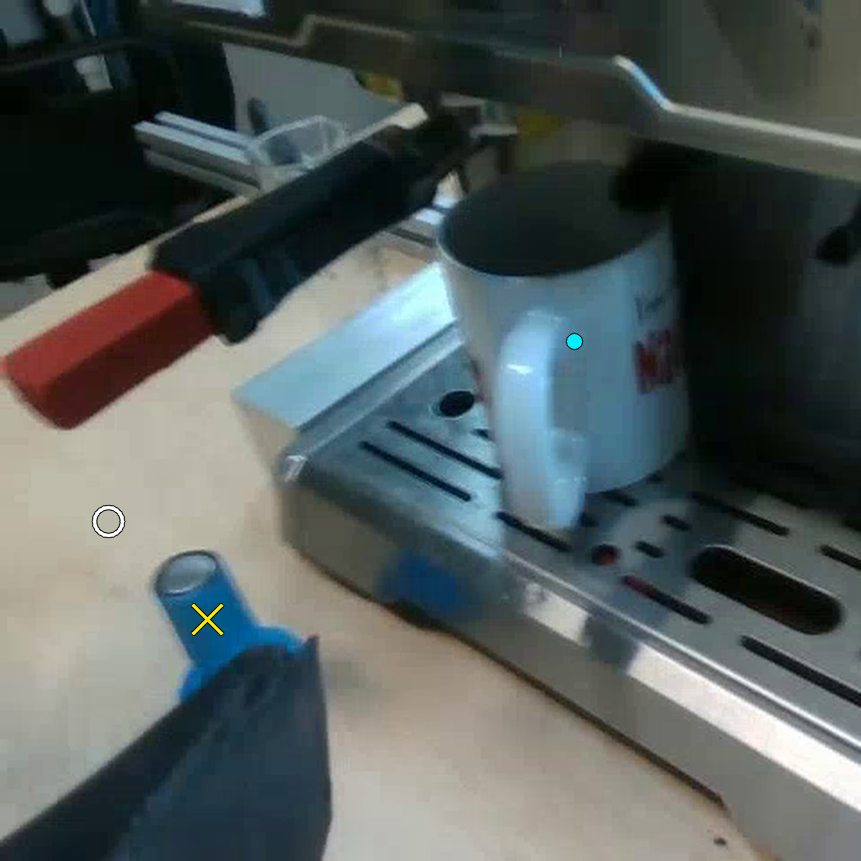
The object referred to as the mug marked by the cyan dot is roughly 120 millimetres long.
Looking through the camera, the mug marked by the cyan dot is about 360 millimetres away.
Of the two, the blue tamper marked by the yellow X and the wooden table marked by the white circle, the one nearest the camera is the blue tamper.
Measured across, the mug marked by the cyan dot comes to 75 millimetres.
